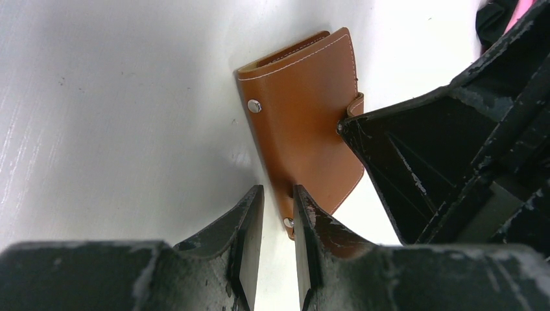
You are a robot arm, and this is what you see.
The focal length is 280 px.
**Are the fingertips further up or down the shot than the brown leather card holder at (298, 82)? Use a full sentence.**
The fingertips are further down in the shot.

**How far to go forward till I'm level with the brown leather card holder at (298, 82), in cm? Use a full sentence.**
The forward offset of the brown leather card holder at (298, 82) from the gripper's fingertips along the approach axis is 3.3 centimeters.

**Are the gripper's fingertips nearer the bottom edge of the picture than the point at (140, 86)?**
Yes.

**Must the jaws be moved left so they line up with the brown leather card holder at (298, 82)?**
no

